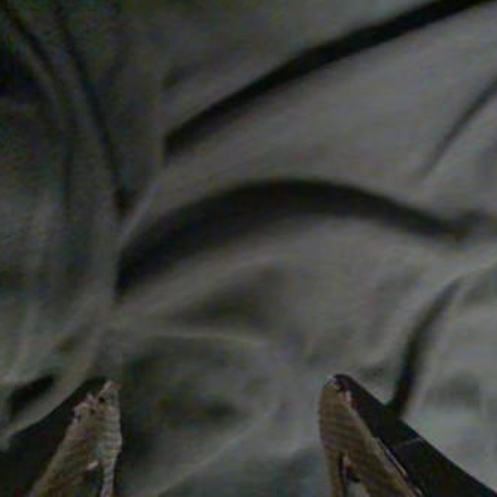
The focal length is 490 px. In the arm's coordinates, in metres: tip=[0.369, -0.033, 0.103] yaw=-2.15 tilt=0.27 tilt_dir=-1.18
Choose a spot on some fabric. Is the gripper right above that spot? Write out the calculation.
Fabric: at (271, 176)
Where the gripper would land: (176, 251)
Gap right in the picture ≈ 0.040 m
Gap up in the picture ≈ 0.030 m
Picture right, in the arm's axes = (cos(yaw), sin(yaw)) = (cos(-2.15), sin(-2.15)) = (-0.547, -0.837)
Picture up, in the arm's axes = (-sin(yaw), cos(yaw)) = (0.837, -0.547)
Move = gap right × picture right + gap up × picture up = 0.040 × (-0.547, -0.837) + 0.030 × (0.837, -0.547) = (0.003, -0.050) m
Target = tip + move = (0.369, -0.033) + (0.003, -0.050) = (0.372, -0.083) m
Length of the move = √(0.003² + (-0.050)²) = 0.050 m
Lined up (within 0.02 m)? 0.050 ≥ 0.02, so no
